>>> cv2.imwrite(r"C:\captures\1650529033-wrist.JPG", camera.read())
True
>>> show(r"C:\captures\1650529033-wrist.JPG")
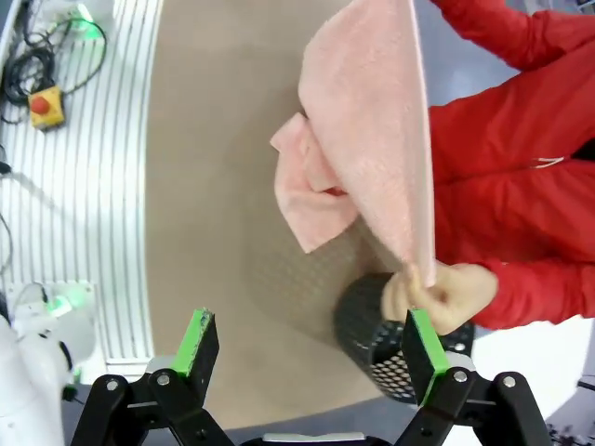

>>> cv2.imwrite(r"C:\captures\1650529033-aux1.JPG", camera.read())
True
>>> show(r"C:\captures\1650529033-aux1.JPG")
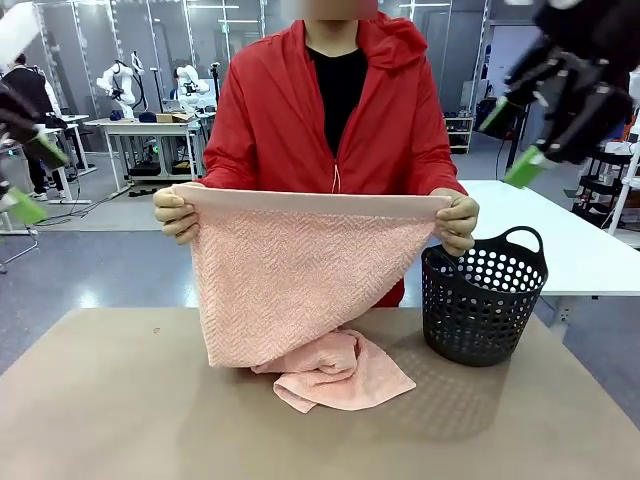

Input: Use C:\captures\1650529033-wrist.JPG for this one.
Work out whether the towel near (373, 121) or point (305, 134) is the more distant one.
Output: point (305, 134)
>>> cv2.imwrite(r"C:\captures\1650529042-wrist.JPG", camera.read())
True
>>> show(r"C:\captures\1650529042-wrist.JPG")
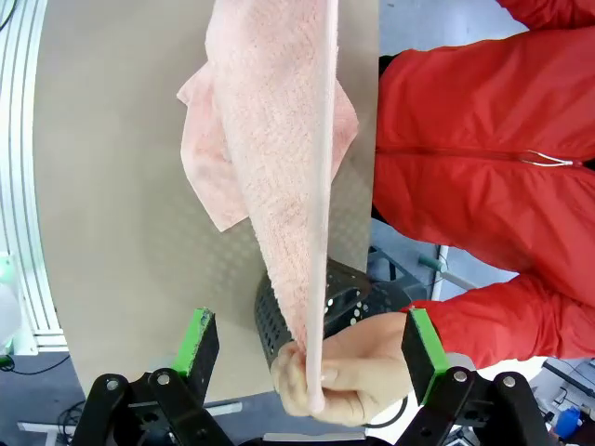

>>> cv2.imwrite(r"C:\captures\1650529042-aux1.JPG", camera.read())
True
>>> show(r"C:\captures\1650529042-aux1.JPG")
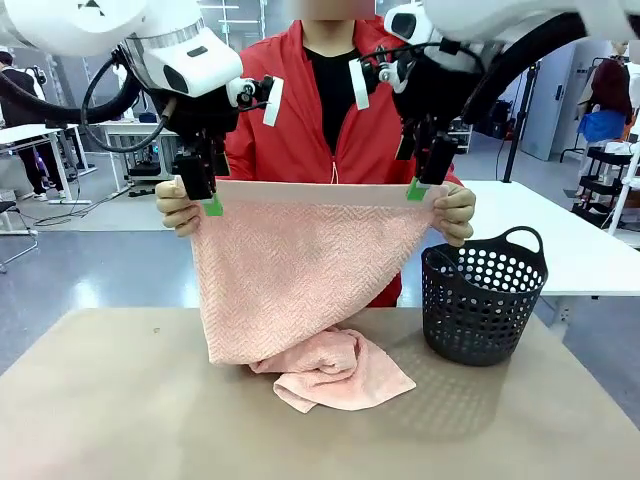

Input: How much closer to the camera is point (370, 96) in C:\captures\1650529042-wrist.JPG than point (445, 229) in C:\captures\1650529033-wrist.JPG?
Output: 156 mm
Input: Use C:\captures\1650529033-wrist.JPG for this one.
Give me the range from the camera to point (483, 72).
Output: 2098 mm
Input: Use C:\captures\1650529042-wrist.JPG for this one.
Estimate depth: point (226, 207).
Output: 542 mm
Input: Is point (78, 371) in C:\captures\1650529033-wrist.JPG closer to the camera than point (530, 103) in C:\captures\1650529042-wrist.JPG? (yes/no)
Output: no
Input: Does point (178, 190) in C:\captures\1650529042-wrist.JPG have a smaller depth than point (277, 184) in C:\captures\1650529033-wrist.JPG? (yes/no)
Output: yes
